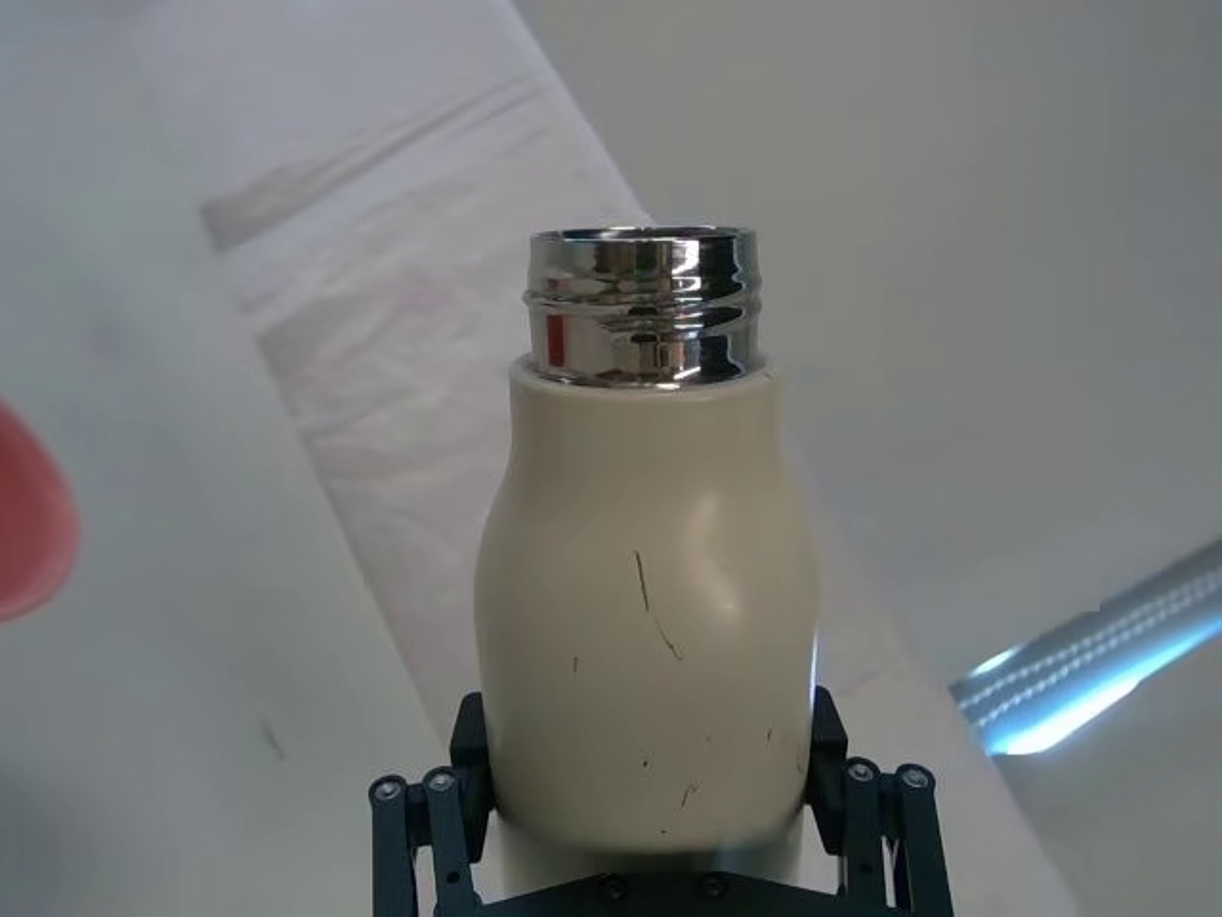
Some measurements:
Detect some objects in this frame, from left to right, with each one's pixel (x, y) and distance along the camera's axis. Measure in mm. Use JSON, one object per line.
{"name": "red plastic object", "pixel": [39, 514], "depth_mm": 174}
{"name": "white cloth", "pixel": [377, 176], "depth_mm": 630}
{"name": "metallic tube", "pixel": [1032, 696], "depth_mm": 692}

